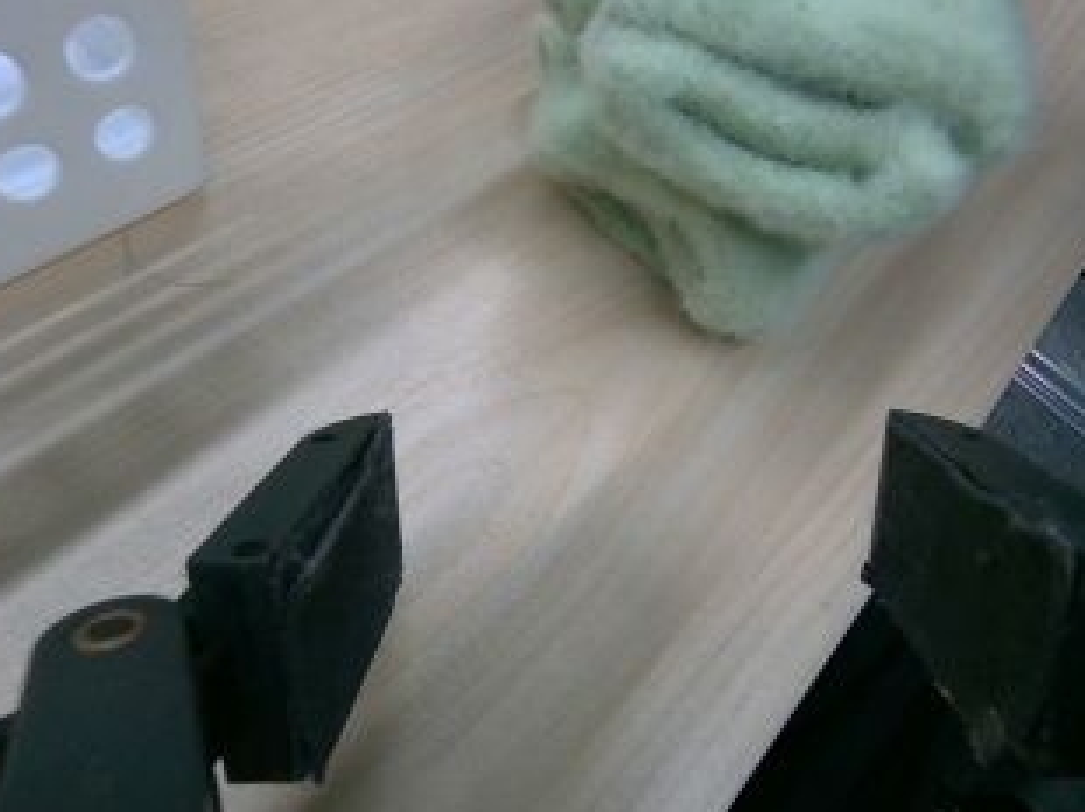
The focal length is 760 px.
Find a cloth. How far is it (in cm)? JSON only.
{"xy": [785, 145], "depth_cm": 12.0}
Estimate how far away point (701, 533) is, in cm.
13.2
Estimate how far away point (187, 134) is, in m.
0.124
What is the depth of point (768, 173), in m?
0.122
